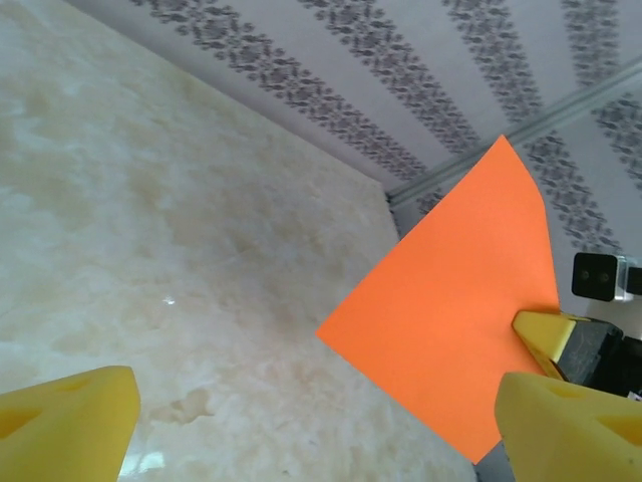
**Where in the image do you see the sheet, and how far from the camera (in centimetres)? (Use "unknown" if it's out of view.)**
(451, 331), 27.5 cm

